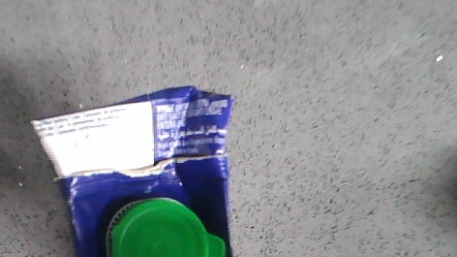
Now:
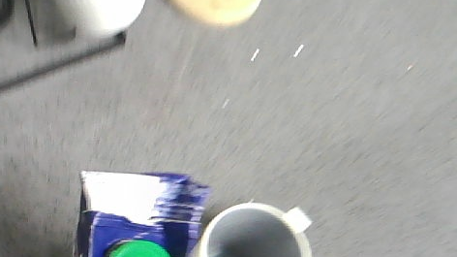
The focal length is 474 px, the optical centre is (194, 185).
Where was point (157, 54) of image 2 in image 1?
out of view
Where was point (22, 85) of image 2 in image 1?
out of view
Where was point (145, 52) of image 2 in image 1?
out of view
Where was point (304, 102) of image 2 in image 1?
out of view
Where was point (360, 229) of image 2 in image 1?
out of view
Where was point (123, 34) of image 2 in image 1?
out of view
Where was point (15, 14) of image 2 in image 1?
out of view
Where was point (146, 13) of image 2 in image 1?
out of view
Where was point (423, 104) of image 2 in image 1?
out of view
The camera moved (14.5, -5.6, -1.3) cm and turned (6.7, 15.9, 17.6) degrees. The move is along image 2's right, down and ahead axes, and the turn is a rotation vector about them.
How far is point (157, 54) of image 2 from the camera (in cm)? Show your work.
Same point in image 1: out of view, so can't triangulate
Depth by eye ≈ 53.2 cm
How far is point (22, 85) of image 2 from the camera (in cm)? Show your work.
Same point in image 1: out of view, so can't triangulate
Depth by eye ≈ 47.7 cm
